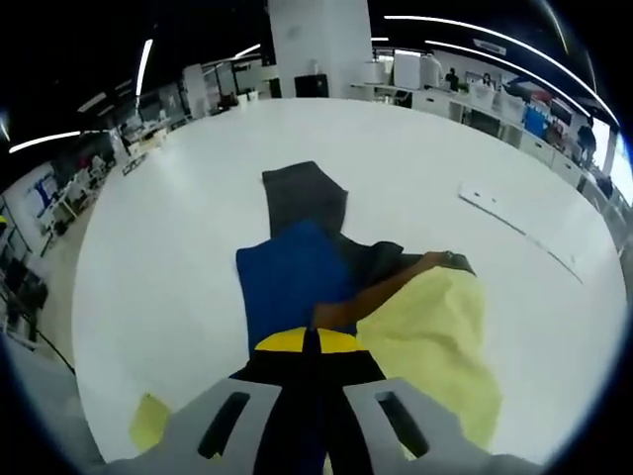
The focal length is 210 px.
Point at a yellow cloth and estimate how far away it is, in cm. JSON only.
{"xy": [422, 336], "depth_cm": 10.5}
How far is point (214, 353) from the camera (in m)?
0.135
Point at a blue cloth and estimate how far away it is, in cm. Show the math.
Pixel: (295, 271)
Edges: (244, 301), (341, 257)
Size in pixels = √((341 − 244)² + (301 − 257)²) = 107 px
Actual size ≈ 9.3 cm
Depth = focal length × actual size / size in pixels = 210 × 9.3 / 107 = 18.3 cm
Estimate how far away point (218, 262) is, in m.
0.203
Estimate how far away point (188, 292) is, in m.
0.179
